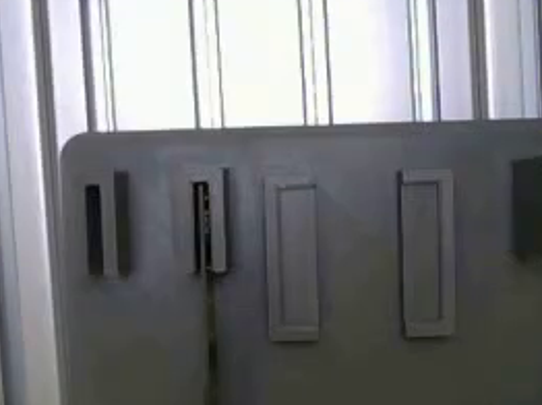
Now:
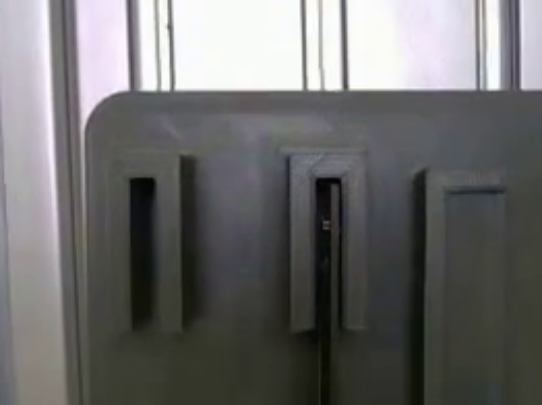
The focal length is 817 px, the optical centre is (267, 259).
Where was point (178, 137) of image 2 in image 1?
[115, 159]
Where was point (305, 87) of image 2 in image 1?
[195, 126]
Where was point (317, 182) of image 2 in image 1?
[193, 185]
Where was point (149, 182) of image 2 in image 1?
[96, 188]
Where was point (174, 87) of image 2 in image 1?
[116, 129]
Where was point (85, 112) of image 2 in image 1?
[60, 146]
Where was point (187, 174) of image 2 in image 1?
[120, 182]
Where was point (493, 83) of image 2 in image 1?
[314, 120]
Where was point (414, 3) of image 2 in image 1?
[262, 72]
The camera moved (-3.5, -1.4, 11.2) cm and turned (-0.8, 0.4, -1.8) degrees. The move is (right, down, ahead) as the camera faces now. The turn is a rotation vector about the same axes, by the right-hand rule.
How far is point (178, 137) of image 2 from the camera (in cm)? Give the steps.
Same point in image 1: (115, 159)
Lens distortion: small
With the camera's turn undone = (115, 159) rotated by (0.8, -0.4, 1.8) degrees = (112, 142)
Disparity in x = 112 - 178 = -66 px
Pixels from centre = 112 - 267 = -155 px
Depth = (focal length * move right - pixels from centre * move ahead) / disparity = (817 * (-3.5) - (-155) * 11.2) / (-66) = (-2859.5 - (-1736)) / (-66) = -1123.5 / (-66) = 17.0 cm
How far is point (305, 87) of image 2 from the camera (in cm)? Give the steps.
Same point in image 1: (195, 126)
Lens distortion: small
With the camera's turn undone = (195, 126) rotated by (0.8, -0.4, 1.8) degrees = (193, 112)
Disparity in x = 193 - 305 = -112 px
Pixels from centre = 193 - 267 = -74 px
Depth = (focal length * move right - pixels from centre * move ahead) / disparity = (817 * (-3.5) - (-74) * 11.2) / (-112) = (-2859.5 - (-828.8)) / (-112) = -2030.7 / (-112) = 18.1 cm
